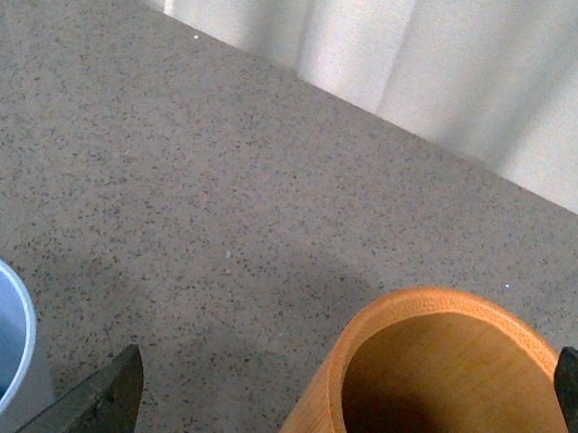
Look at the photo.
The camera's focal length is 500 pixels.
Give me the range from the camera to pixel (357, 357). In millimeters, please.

about 155 mm

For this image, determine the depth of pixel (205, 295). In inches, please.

about 11.1 in

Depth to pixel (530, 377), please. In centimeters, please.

about 15.2 cm

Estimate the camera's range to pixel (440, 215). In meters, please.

about 0.371 m

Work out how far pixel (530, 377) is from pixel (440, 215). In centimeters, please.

about 22.8 cm

